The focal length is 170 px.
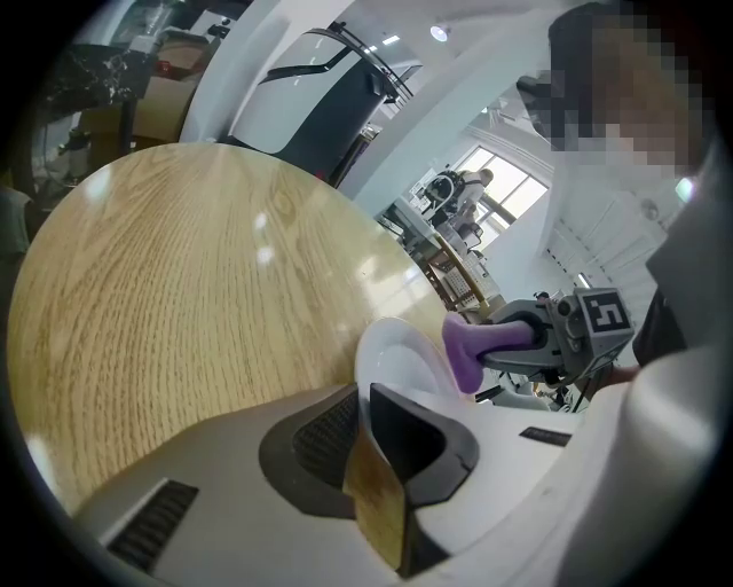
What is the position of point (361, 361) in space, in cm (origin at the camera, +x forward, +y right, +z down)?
(13.1, -0.4, 5.4)

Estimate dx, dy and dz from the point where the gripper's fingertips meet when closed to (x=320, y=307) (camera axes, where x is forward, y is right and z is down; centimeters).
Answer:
(3.2, -4.7, -4.1)

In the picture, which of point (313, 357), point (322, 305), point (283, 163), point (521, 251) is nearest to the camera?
point (313, 357)

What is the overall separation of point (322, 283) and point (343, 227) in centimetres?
15.4

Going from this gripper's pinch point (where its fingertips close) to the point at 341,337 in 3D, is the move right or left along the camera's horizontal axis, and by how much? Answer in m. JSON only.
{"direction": "left", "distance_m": 0.028}

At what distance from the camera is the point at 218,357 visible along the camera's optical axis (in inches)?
2.78

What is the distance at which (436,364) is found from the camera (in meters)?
0.180

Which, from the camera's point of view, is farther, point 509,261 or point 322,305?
point 509,261

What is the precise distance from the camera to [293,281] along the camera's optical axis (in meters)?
0.140

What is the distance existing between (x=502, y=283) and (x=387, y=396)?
4124 mm

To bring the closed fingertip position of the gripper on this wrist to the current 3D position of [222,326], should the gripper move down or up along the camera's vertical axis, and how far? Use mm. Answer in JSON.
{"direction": "up", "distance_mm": 34}

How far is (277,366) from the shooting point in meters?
0.091

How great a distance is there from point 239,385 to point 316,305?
8.3 cm

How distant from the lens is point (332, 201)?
0.332 metres

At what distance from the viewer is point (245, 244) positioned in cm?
12.5

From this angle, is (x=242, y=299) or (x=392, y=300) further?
(x=392, y=300)

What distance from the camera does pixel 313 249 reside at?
18.5cm

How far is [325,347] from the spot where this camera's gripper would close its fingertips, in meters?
0.042

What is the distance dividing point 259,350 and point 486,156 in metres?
5.468

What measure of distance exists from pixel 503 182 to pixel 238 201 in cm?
502.4

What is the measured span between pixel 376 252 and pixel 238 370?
10.69 inches

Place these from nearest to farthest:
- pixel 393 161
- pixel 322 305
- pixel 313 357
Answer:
pixel 313 357, pixel 322 305, pixel 393 161

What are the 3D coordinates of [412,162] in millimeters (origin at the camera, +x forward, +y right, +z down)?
(668, 213, -601)

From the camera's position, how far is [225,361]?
0.072 m

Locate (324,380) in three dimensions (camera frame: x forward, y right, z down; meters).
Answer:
(0.105, -0.028, 0.058)

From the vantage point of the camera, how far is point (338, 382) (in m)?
0.111

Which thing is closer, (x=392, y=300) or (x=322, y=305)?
(x=322, y=305)
